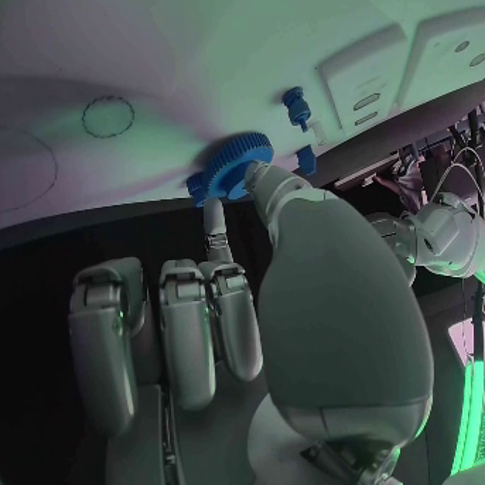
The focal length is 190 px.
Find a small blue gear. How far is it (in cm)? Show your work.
Pixel: (225, 174)
Edge pixels: (196, 205), (267, 137)
Apparent size = √((267 - 196)² + (205 - 137)²) = 98 px
Physical size ≈ 7.6 cm
Distance = focal length × physical size / apparent size = 190 × 7.6 / 98 = 14.7 cm
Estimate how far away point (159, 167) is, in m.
0.118
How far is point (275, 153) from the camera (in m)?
0.191
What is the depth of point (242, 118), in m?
0.112
